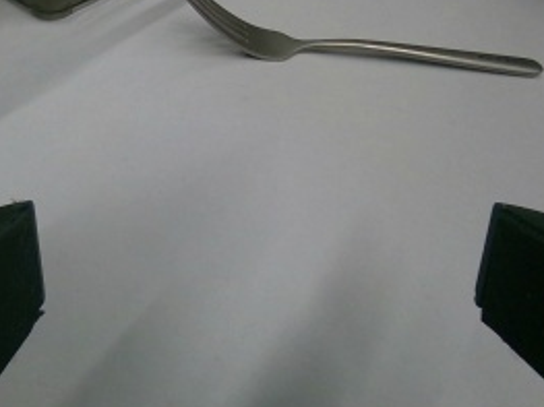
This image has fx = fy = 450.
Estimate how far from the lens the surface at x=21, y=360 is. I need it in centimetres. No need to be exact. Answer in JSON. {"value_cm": 11}
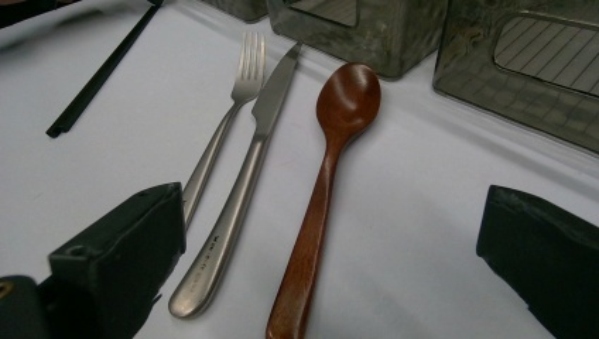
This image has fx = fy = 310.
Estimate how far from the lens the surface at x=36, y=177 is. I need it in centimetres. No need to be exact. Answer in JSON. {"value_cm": 22}
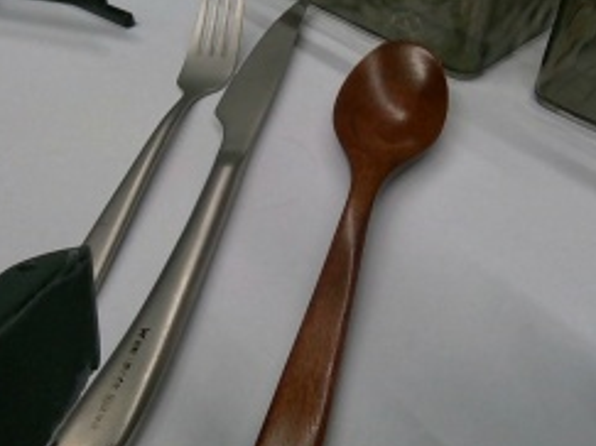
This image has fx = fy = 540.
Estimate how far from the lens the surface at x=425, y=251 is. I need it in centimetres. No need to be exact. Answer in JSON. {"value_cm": 17}
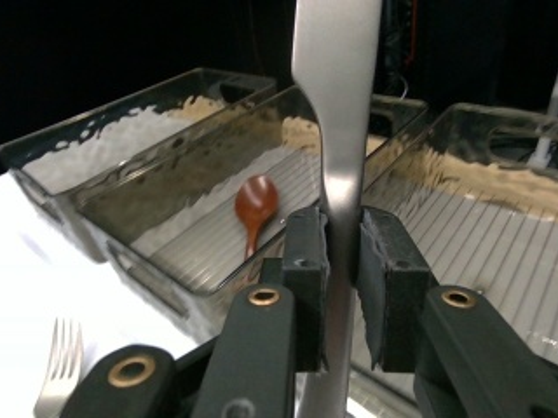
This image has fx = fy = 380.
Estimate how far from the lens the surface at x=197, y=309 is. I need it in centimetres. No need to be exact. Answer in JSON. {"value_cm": 21}
